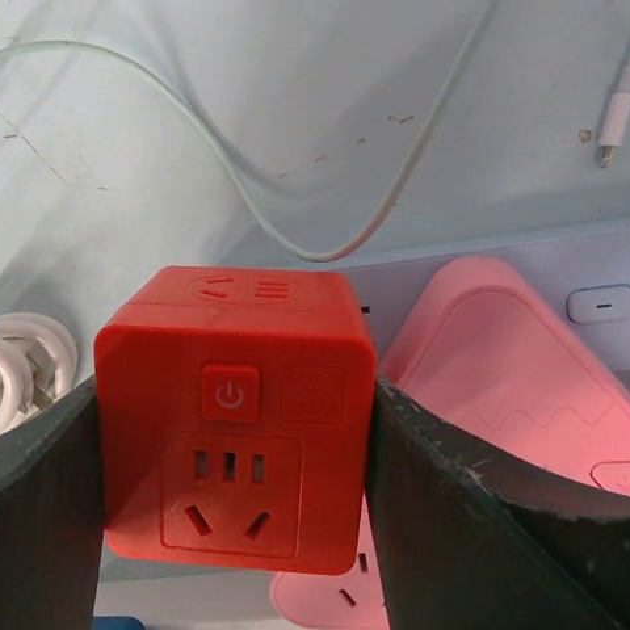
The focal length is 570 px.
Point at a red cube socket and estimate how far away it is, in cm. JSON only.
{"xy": [235, 357], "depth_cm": 11.4}
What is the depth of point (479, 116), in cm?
18.8
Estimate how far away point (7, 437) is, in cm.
9.8
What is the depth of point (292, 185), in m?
0.209
